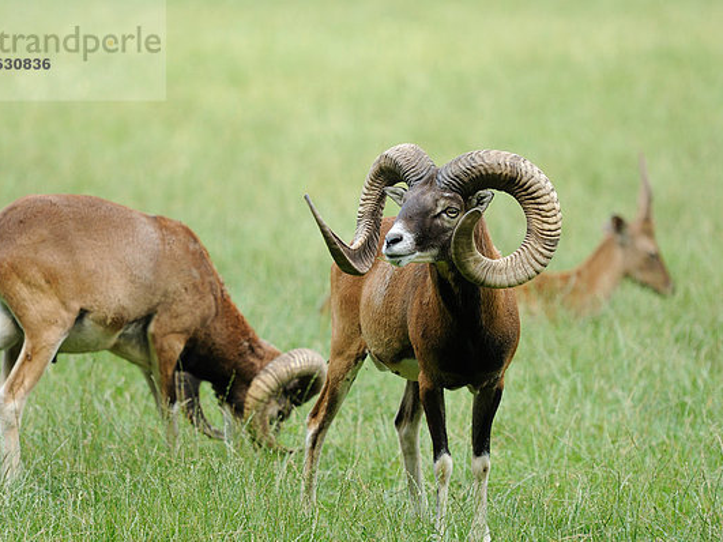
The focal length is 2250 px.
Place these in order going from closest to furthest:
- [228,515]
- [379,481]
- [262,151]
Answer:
[228,515]
[379,481]
[262,151]

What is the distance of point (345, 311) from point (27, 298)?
2045mm

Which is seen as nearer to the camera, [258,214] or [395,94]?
[258,214]

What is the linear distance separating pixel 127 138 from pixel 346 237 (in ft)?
39.9

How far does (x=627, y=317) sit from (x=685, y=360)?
11.4ft

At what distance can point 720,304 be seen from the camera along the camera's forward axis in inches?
834

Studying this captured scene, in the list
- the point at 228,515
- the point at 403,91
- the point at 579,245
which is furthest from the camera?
the point at 403,91

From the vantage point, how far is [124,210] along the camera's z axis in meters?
15.7

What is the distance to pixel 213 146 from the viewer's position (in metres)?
37.3

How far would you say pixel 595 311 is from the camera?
71.1ft

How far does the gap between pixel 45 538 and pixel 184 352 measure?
5.65 m

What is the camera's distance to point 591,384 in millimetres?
16698

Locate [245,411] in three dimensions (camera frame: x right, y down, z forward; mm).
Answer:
(-790, 962, 15378)

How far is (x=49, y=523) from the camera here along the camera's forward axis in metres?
11.1

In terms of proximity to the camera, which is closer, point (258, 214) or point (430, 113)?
point (258, 214)

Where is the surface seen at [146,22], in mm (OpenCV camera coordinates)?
(-4886, -5644, 51173)

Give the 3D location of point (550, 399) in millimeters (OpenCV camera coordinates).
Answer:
(1329, 904, 15816)

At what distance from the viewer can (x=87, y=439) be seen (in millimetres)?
13529

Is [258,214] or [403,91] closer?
[258,214]

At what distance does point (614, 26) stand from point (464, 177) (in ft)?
140

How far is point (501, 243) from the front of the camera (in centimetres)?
2617

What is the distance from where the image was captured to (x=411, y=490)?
1313cm

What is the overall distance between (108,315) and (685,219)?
16440mm
